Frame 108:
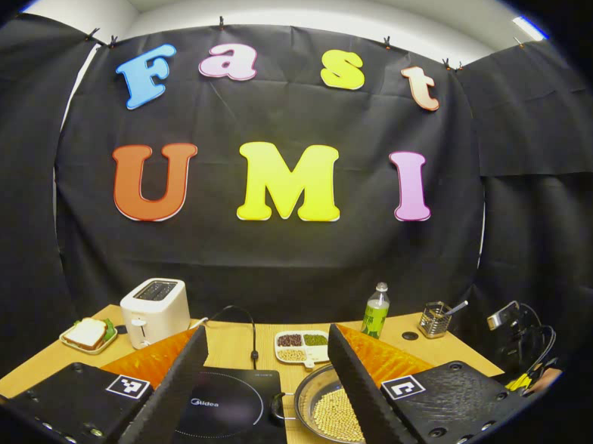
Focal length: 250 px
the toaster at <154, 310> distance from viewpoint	41.4 cm
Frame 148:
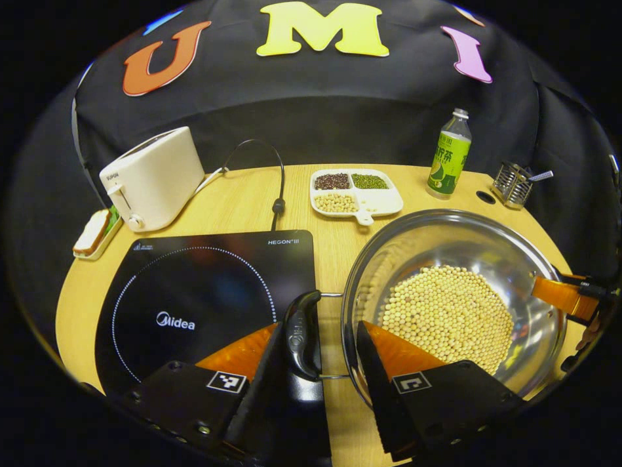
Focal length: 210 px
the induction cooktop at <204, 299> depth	16.2 cm
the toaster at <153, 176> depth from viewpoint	25.6 cm
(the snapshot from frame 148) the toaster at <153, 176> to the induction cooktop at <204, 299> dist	25.3 cm
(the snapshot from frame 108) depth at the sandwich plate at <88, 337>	34.1 cm
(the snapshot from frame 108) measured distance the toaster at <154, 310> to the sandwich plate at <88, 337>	22.0 cm
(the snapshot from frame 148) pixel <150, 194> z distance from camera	26.2 cm
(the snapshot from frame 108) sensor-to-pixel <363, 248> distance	83.0 cm
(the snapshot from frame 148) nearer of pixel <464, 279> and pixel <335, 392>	Pixel <335, 392>
